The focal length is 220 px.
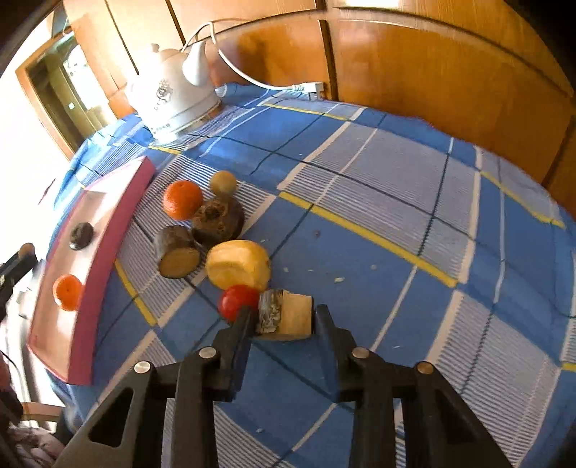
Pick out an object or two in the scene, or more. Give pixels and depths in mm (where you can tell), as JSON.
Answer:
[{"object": "yellow fruit", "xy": [239, 265], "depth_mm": 135}, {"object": "tray", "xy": [108, 230], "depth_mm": 181}, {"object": "white electric kettle", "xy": [173, 97], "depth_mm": 256}, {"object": "small tan fruit", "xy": [223, 181], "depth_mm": 191}, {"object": "red tomato", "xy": [237, 301]}, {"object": "blue checked cloth", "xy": [396, 201], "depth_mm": 166}]

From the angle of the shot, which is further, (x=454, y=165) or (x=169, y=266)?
(x=454, y=165)

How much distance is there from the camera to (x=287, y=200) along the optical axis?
7.37 inches

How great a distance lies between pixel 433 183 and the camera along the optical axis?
168 millimetres

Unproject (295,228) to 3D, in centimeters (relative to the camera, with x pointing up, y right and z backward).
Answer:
(1.8, 1.0, -17.2)

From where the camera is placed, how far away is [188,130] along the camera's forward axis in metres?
0.314

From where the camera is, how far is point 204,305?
15.2cm

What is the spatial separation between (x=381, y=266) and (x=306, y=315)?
0.214ft

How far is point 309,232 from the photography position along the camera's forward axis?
168mm

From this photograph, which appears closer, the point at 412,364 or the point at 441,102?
the point at 412,364

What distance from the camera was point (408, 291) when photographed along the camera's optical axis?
13.0 cm

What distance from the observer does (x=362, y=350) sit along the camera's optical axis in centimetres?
8.0

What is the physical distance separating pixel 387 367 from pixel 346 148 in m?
0.211

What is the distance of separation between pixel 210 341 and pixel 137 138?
0.493 meters

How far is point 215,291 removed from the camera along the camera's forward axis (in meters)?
0.157

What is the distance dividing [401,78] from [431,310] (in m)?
0.302

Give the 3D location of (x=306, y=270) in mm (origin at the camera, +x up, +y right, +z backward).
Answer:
(-13, 16, -153)

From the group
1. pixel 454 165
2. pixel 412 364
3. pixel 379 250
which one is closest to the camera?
pixel 412 364
